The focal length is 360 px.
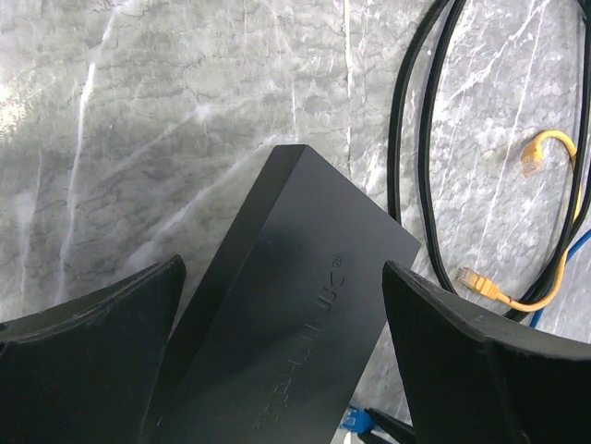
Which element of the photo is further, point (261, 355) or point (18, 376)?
point (261, 355)

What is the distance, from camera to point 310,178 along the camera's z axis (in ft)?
0.50

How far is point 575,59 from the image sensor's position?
341 mm

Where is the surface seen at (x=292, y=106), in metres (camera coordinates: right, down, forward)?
(-0.001, -0.056, 0.173)

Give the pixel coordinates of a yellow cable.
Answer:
(531, 157)

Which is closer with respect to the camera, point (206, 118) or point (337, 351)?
point (206, 118)

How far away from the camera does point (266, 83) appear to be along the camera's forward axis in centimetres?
16.4

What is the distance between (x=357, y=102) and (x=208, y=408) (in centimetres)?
16.3

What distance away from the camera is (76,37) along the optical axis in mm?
121

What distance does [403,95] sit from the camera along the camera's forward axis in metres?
0.21

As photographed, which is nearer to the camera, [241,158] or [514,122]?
[241,158]

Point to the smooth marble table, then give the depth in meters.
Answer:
(138,120), 0.136 meters

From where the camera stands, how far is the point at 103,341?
0.09 meters

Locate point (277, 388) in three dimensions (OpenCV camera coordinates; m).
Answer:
(-0.007, 0.071, 0.156)

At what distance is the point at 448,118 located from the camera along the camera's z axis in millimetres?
243

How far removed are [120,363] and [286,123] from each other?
0.400ft

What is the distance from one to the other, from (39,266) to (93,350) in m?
0.06

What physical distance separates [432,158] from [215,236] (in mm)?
158

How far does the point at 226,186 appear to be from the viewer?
6.32 inches
